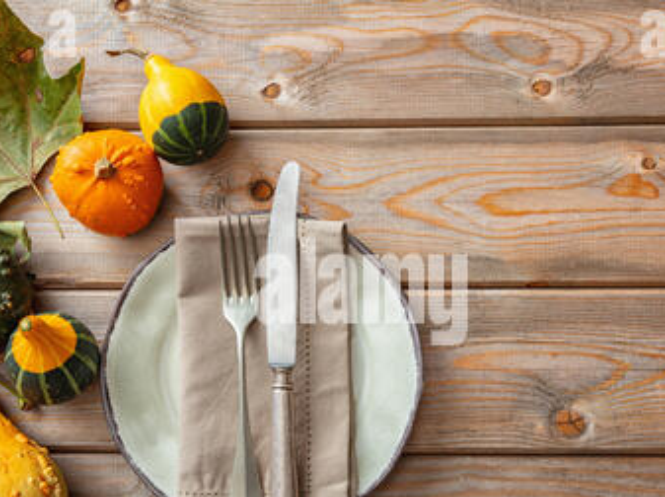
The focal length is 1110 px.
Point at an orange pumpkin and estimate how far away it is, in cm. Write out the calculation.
Pixel: (109, 182)
Edges: (60, 150), (156, 212)
Size in the image = √((156 − 60)² + (212 − 150)²) = 114 px
Real size ≈ 7.4 cm
Depth = focal length × real size ÷ size in the image = 1110 × 7.4 ÷ 114 = 72.1 cm
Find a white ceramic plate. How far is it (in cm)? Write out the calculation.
Pixel: (158, 371)
Edges: (103, 375), (419, 371)
Size in the image = √((419 − 103)² + (375 − 371)²) = 316 px
Real size ≈ 20.9 cm
Depth = focal length × real size ÷ size in the image = 1110 × 20.9 ÷ 316 = 73.4 cm
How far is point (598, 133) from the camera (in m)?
0.770
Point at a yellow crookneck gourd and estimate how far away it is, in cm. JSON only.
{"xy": [0, 476], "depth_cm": 70.5}
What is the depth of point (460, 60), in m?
0.777
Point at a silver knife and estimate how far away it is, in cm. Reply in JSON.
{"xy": [285, 348], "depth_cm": 71.5}
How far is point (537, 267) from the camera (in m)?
0.763
